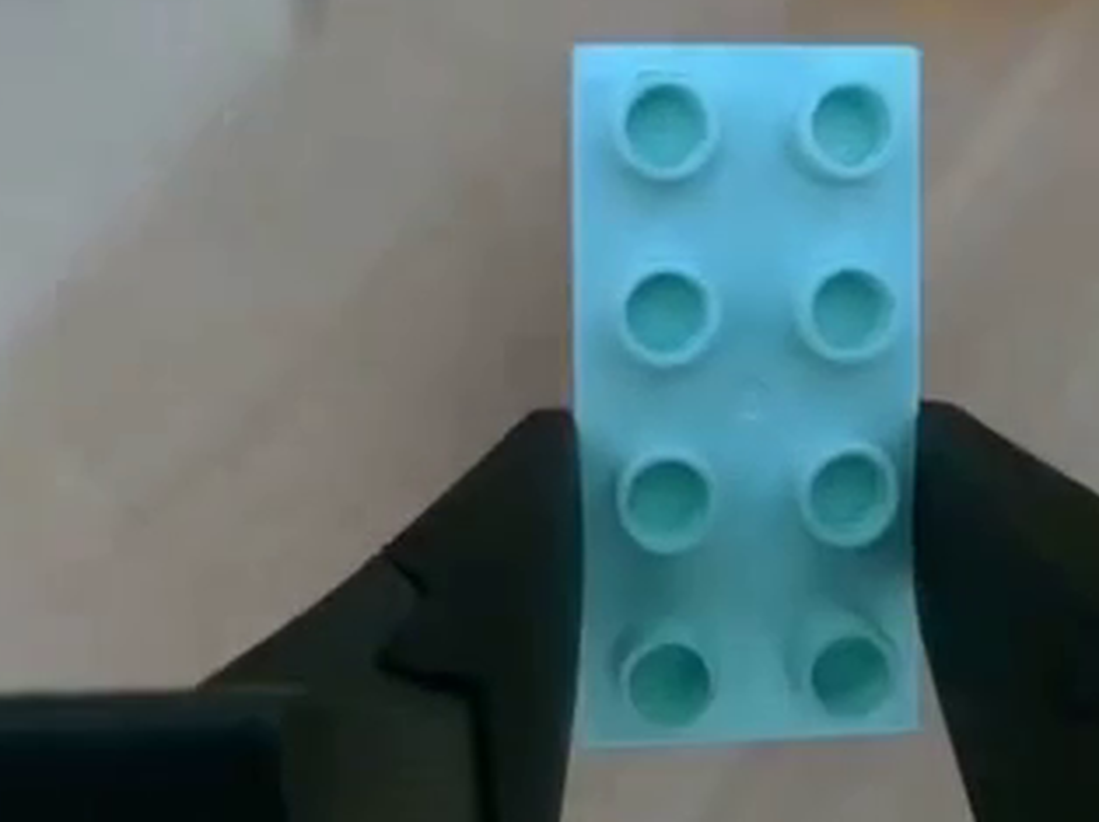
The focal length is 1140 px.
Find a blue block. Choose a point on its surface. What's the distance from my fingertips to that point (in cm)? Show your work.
Where the fingertips would meet: pixel (730, 449), depth: about 11.0 cm
Blue block: pixel (743, 145), depth: about 10.3 cm
Forward = object depth - fingertip depth = 10.3 - 11.0 = -0.7 cm
Right of the fingertips: about 0.1 cm
Down from the fingertips: about -2.9 cm
Total distance = sqrt(forward^2 + right^2 + down^2) = sqrt((-0.7)^2 + 0.1^2 + (-2.9)^2) = 3.0 cm
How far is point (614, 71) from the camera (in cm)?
10.3
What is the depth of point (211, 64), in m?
0.128
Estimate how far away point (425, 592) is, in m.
0.069
